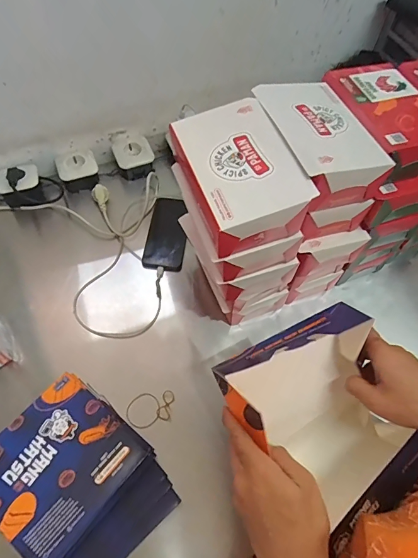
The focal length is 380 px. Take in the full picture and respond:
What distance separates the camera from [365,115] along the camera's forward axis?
0.508 meters

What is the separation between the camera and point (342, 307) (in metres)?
0.435

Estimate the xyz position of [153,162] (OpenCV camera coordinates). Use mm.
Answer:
(-127, -270, 868)

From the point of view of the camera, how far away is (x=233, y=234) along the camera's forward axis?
0.417 m

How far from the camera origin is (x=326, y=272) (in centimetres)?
65.7

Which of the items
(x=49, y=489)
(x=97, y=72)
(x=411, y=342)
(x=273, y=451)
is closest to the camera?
(x=273, y=451)

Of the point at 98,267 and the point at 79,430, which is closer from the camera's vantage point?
the point at 79,430

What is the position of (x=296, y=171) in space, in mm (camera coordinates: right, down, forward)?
(99, -122, 428)

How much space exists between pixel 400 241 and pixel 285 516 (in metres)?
0.506

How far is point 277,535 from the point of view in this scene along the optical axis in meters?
0.309

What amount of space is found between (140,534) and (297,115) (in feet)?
1.926

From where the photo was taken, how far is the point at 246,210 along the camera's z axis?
16.24 inches

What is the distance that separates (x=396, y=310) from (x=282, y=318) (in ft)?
0.723

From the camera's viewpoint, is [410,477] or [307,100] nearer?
[410,477]

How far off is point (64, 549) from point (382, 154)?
62.2 cm

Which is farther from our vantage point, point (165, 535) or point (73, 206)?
point (73, 206)

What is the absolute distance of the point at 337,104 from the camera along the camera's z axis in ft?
1.648

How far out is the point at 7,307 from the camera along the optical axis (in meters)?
0.817

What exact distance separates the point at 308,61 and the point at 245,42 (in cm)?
14.4

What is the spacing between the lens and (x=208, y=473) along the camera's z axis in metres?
0.574

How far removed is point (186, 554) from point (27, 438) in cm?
26.7

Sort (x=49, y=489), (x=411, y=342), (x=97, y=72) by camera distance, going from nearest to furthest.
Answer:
(x=49, y=489), (x=411, y=342), (x=97, y=72)

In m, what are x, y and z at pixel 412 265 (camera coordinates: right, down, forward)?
(0.430, -0.029, 0.796)
